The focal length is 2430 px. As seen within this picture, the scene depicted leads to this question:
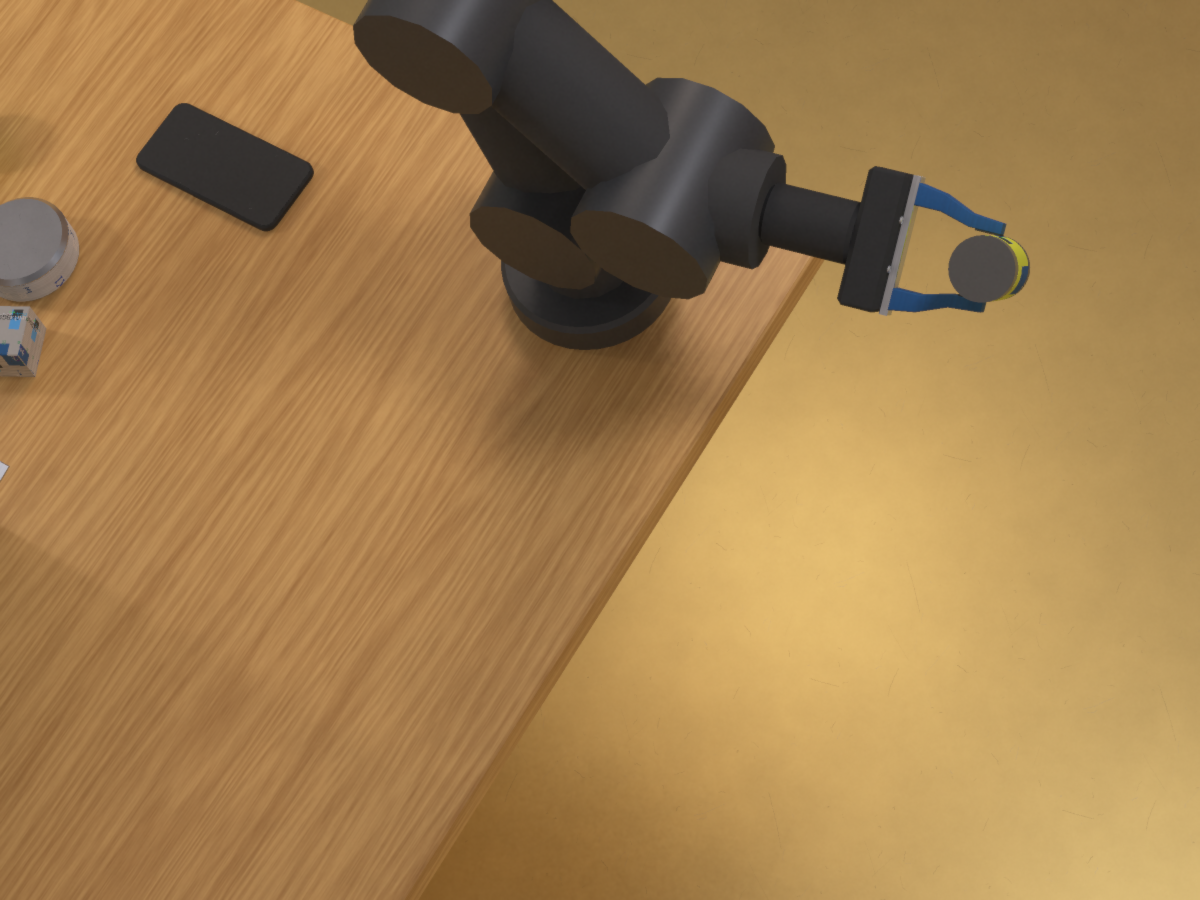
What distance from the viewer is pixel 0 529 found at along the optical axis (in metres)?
1.930

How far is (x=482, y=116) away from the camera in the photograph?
169.2 centimetres

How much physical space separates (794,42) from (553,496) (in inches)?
48.34

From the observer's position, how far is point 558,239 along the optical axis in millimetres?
1773

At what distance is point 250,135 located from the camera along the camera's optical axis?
6.719 feet

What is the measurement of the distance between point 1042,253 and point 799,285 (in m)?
0.915

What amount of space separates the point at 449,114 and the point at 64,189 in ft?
1.100

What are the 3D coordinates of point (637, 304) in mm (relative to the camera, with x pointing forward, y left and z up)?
(1891, -29, 113)

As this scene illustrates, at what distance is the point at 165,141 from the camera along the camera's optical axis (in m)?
2.059

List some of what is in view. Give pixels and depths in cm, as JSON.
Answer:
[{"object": "phone", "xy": [225, 166], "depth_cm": 203.8}]

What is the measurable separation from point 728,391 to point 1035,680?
2.653 feet

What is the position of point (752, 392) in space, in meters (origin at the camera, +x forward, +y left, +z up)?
(2.749, -0.173, 0.065)

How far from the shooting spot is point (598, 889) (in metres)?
2.528

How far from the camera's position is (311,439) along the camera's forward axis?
6.310 ft

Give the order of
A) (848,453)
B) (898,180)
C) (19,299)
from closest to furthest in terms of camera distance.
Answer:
1. (898,180)
2. (19,299)
3. (848,453)

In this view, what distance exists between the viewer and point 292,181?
202.2 centimetres

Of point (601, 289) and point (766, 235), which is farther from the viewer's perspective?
point (601, 289)
